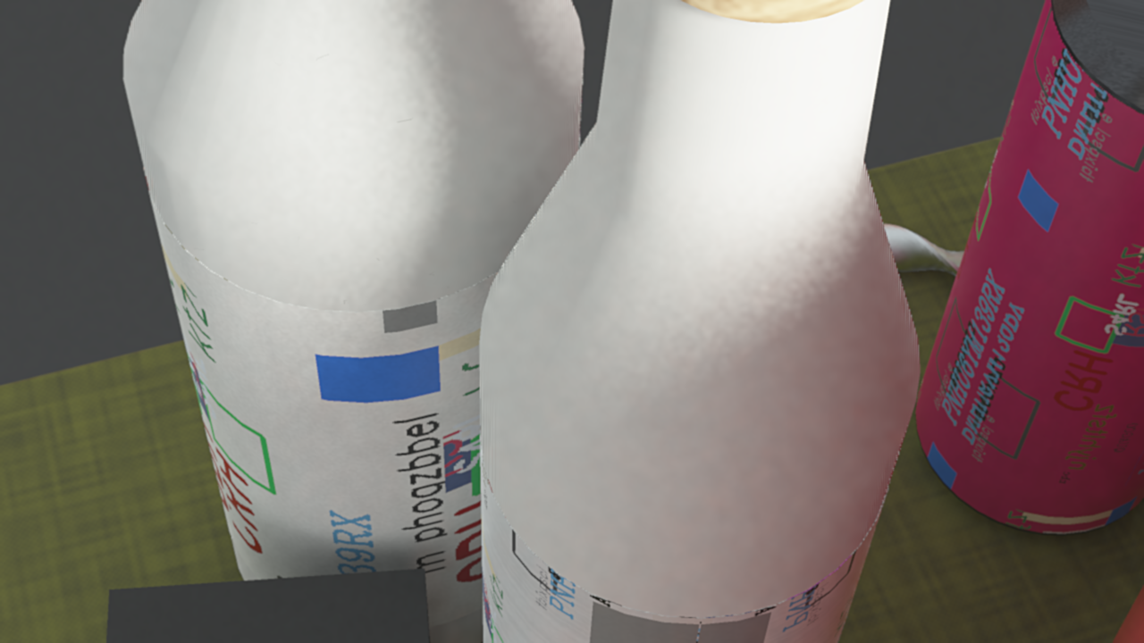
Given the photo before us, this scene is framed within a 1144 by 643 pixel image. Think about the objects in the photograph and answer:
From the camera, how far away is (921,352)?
1.399ft

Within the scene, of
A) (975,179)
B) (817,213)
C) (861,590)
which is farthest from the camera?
(975,179)

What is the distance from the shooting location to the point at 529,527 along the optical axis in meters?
0.259

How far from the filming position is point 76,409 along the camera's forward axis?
411 mm

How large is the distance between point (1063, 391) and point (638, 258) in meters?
0.160

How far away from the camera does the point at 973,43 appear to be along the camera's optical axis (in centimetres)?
162.2

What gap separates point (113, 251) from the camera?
1462mm

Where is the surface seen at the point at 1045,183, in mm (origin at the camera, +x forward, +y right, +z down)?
(323, 81, -24)

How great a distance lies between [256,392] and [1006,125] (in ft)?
0.464

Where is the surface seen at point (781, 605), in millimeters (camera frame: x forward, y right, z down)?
(261, 29, 39)

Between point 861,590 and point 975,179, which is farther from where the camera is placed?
point 975,179

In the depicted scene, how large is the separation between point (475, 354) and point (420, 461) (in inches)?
1.10

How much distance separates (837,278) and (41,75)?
1438 mm

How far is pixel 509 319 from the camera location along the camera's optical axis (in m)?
0.245

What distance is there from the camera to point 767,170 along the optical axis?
0.671ft

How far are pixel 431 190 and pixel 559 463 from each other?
46mm

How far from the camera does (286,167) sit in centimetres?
26.0

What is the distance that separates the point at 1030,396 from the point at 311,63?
0.558 feet

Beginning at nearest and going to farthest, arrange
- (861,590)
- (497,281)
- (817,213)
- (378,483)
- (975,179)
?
(817,213) → (497,281) → (378,483) → (861,590) → (975,179)

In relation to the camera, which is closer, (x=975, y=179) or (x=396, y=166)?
(x=396, y=166)

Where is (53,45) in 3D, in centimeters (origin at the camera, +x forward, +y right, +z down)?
(158.7, -43.6, -23.2)

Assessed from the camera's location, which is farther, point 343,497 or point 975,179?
point 975,179

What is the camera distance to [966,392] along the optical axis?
377 mm
